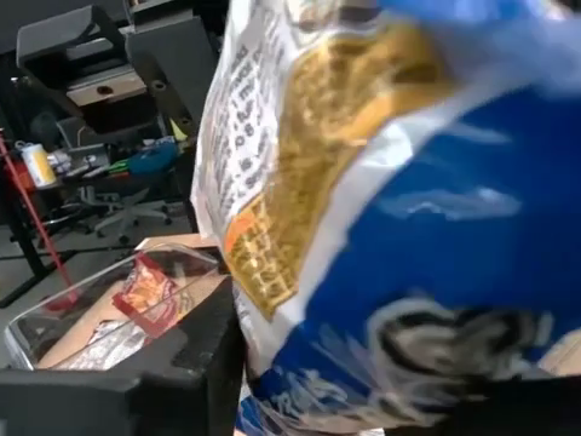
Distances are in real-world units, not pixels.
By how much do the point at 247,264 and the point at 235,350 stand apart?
0.069ft

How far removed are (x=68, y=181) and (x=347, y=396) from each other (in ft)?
7.524

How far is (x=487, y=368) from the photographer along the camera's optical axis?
0.055 meters

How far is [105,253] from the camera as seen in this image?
290.0cm

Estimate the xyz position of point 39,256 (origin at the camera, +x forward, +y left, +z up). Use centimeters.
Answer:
(277.5, 187.3, -28.4)

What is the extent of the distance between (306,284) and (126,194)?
356.3 centimetres

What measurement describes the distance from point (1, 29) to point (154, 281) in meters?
3.620

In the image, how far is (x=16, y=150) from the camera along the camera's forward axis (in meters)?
1.988

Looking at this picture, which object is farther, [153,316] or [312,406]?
[153,316]

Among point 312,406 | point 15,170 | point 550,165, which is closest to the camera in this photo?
point 550,165

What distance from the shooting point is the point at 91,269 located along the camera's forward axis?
2693 mm

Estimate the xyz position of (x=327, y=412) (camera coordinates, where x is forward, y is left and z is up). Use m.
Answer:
(0.073, -0.007, -0.036)

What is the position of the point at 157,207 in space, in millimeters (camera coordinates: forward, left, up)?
(3482, 1207, 93)

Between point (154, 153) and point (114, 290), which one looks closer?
point (114, 290)

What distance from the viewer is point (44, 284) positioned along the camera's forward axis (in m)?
2.617

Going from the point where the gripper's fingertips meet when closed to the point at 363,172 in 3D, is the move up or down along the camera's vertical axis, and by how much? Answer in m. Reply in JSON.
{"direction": "up", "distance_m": 0.026}

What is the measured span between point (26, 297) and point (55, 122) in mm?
1525

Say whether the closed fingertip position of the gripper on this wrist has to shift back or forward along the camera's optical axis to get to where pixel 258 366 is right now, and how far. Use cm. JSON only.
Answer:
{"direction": "back", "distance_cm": 3.4}

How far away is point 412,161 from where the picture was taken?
0.159 ft

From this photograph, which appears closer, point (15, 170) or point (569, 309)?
point (569, 309)

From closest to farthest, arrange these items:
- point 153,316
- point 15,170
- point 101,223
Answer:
point 153,316, point 15,170, point 101,223

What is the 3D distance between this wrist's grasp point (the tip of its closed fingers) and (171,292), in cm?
46.2

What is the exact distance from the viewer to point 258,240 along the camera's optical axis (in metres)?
0.067

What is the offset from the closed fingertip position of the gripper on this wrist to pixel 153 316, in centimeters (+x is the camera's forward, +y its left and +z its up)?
(37.0, 17.6, -10.4)

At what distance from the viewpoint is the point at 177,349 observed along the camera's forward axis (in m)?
0.064

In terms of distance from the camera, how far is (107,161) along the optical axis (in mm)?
2082
